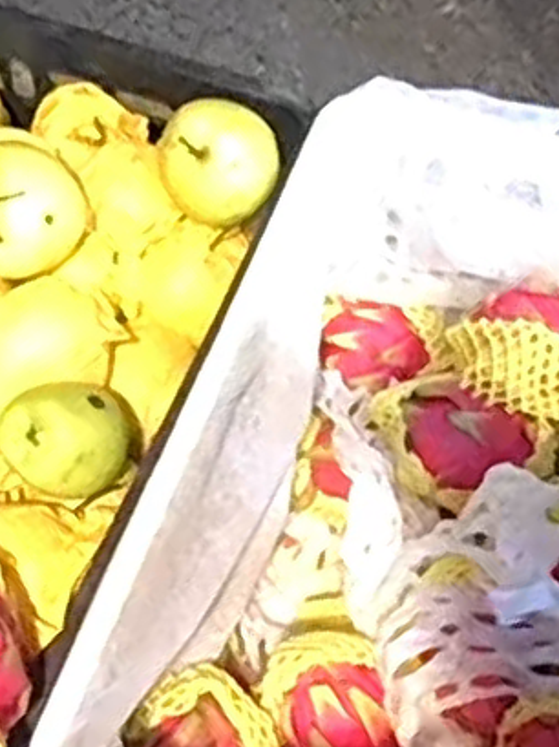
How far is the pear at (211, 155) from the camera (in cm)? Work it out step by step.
Opposite edges: (218, 98), (218, 229)
Real size ≈ 8.5 cm
Apparent size = 229 - 98 = 131 px
Focal length ≈ 1060 px
Distance from the camera = focal length · real size / apparent size = 1060 · 8.5 / 131 = 68.8 cm
